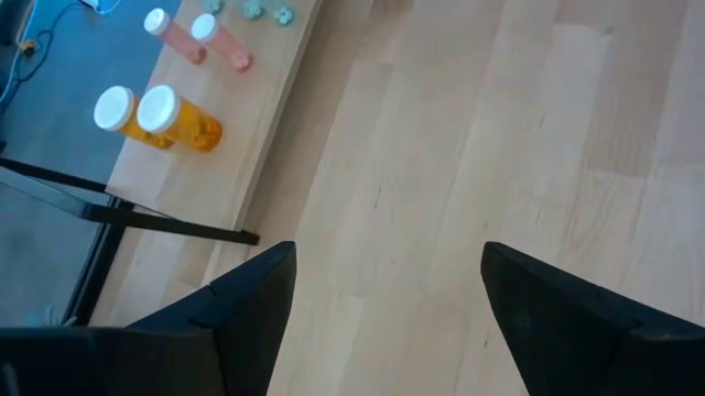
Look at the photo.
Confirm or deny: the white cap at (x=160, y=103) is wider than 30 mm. Yes
